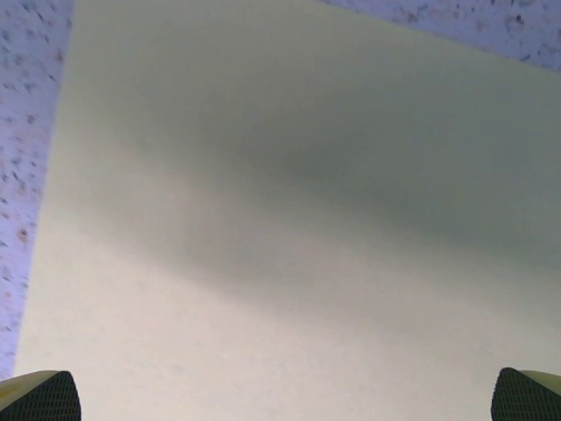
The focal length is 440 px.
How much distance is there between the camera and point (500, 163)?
0.126 metres

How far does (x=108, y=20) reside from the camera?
5.07 inches

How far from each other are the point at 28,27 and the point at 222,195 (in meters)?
0.076

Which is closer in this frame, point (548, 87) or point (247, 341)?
point (548, 87)

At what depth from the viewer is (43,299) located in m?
0.146

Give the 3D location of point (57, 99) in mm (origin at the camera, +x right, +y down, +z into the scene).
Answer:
(-68, -34, 134)

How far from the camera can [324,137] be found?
0.423ft

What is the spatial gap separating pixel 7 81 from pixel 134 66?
4.1 cm

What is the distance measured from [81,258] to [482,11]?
141mm

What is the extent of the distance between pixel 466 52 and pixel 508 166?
0.034m

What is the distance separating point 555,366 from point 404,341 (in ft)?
0.158

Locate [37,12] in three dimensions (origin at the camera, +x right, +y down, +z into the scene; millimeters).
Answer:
(-72, -58, 130)

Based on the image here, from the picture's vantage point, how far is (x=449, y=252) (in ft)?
0.430

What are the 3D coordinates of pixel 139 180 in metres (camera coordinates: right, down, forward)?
(-0.044, -0.009, 0.136)

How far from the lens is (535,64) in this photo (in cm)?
12.0

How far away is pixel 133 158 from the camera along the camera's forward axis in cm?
13.5

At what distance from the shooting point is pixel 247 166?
0.434 feet

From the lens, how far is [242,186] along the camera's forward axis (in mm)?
133

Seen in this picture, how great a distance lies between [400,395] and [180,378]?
0.074 metres
